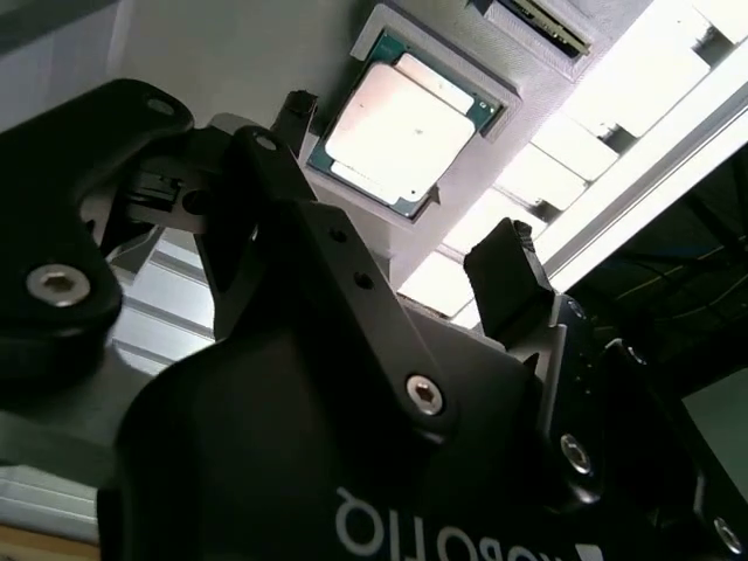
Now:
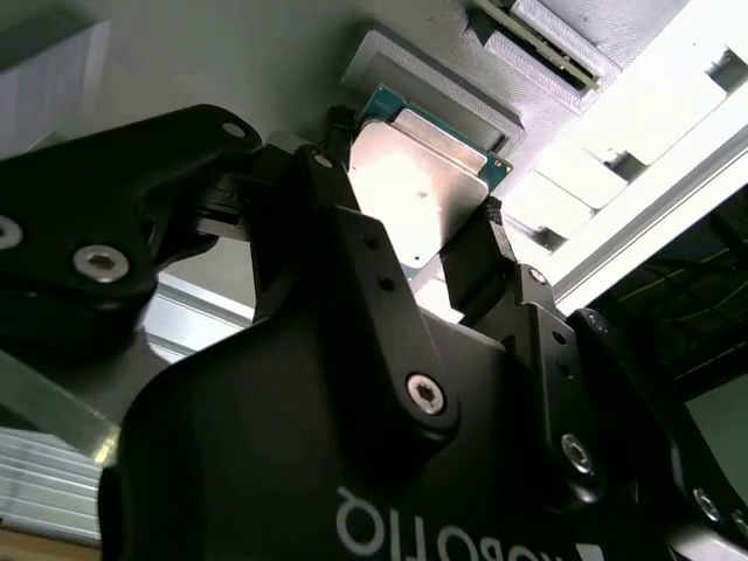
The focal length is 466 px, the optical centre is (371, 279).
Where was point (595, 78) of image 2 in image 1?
[587, 45]
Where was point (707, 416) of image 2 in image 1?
[704, 412]
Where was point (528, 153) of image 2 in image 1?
[525, 125]
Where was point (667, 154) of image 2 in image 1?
[656, 127]
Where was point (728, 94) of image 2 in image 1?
[712, 68]
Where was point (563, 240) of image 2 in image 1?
[560, 212]
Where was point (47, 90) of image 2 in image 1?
[79, 57]
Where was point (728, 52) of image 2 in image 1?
[712, 28]
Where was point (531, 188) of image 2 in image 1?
[527, 161]
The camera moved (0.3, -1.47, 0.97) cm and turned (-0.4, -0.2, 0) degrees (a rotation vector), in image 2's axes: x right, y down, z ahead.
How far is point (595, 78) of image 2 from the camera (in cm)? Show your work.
Match in image 1: (587, 45)
Lens distortion: small
Corrected for the turn = (587, 45) rotated by (0.4, 0.2, 0) degrees = (590, 41)
Shift in y = 41 - 78 = -37 px
Pixels from centre = 41 - 279 = -238 px
Depth = (focal length × move down - pixels from centre × move ahead) / shift = (466 × (-1.47) - (-238) × 0.97) / (-37) = (-685.02 - (-230.86)) / (-37) = -454.16 / (-37) = 12.3 cm
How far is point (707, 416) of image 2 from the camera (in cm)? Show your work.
Match in image 1: (704, 412)
Lens distortion: small
Corrected for the turn = (704, 412) rotated by (0.4, 0.2, 0) degrees = (706, 409)
Shift in y = 409 - 416 = -7 px, too small to triangulate
Estimated depth ≈ 104.3 cm
